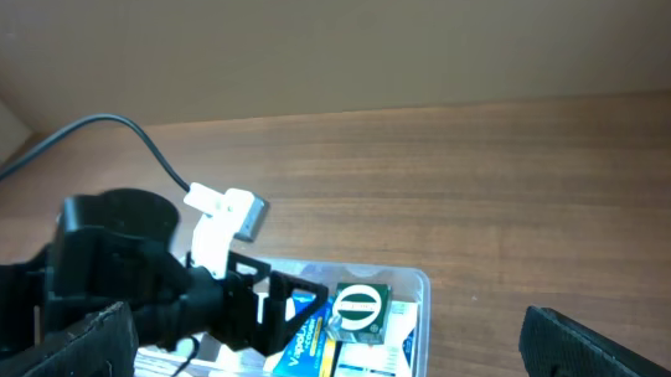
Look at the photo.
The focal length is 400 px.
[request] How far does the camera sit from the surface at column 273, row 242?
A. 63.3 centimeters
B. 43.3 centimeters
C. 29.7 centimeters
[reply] A
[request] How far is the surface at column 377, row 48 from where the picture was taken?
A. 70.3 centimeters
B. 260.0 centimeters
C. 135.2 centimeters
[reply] A
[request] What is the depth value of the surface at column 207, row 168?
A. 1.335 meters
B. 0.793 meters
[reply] B
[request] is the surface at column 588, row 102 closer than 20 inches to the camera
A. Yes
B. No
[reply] B
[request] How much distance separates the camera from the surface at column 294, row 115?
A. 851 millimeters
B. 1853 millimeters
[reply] A
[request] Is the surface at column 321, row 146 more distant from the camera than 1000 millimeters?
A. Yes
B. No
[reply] B
